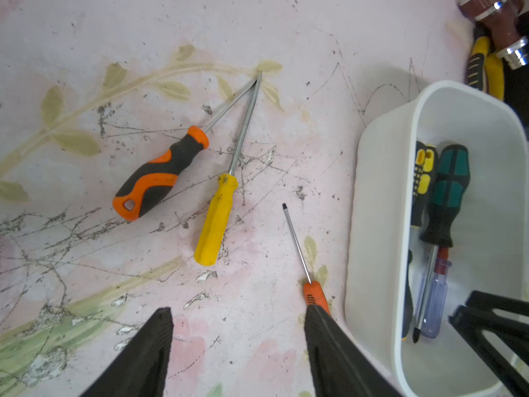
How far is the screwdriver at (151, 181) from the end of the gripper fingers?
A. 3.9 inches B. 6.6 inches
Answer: A
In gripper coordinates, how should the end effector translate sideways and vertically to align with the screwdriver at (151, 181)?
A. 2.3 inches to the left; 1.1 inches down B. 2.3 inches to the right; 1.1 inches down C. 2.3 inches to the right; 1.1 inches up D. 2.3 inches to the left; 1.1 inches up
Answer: D
